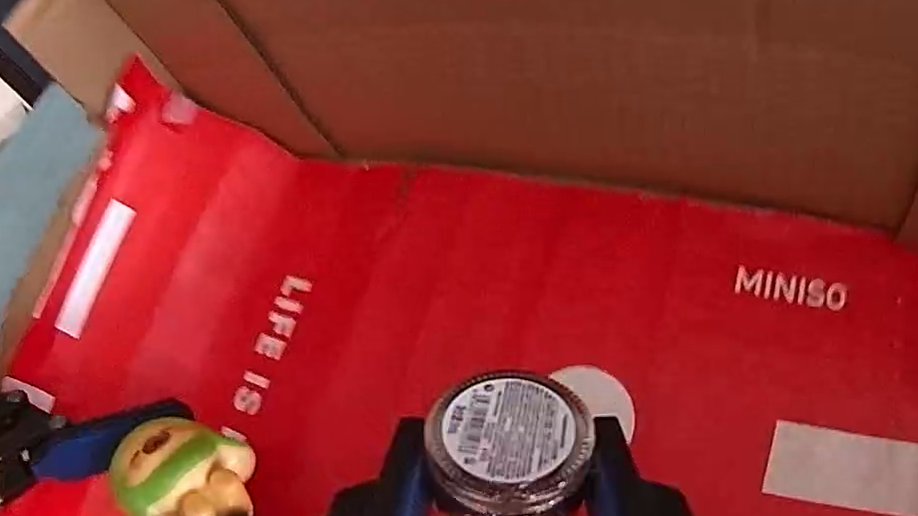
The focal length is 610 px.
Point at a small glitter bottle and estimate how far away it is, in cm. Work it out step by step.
Position in the image: (506, 436)
Opposite edges: (434, 483), (583, 483)
Apparent size = 583 - 434 = 149 px
Actual size ≈ 2.6 cm
Depth = focal length · actual size / apparent size = 610 · 2.6 / 149 = 10.6 cm
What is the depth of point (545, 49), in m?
0.151
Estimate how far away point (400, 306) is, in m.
0.204
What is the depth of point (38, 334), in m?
0.189
